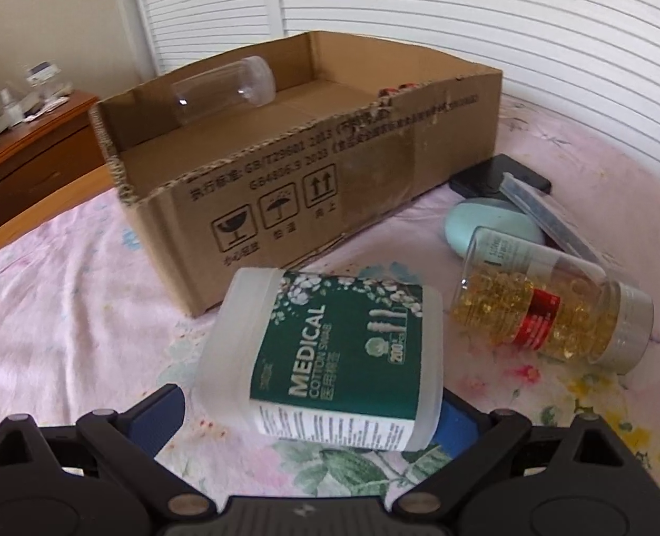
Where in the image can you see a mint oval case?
[491,221]

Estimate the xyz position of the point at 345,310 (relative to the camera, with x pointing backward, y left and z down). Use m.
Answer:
(-0.139, -0.006, 0.015)

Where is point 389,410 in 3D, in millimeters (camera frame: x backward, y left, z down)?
(-115, -19, 44)

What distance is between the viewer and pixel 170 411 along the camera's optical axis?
116 millimetres

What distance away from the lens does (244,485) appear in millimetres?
133

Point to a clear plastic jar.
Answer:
(224, 87)

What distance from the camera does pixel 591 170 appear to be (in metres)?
0.272

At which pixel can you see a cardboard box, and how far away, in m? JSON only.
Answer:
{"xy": [308, 174], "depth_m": 0.183}

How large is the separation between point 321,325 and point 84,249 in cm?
21.2

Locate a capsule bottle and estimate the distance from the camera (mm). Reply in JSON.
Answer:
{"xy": [551, 311], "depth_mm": 138}

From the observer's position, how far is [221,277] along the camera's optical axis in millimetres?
185

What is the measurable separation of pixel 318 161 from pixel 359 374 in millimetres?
105

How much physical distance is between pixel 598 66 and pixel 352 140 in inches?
16.71

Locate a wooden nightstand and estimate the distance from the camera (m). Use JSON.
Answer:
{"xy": [29, 168], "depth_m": 0.749}

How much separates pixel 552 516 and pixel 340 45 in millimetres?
412

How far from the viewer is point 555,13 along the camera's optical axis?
36.0 cm

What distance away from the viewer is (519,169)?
26.1 cm

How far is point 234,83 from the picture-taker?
0.337 meters

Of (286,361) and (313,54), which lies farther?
(313,54)

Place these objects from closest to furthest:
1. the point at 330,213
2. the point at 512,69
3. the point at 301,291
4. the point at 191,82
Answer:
the point at 301,291 → the point at 330,213 → the point at 191,82 → the point at 512,69

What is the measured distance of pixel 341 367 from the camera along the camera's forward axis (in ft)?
0.401
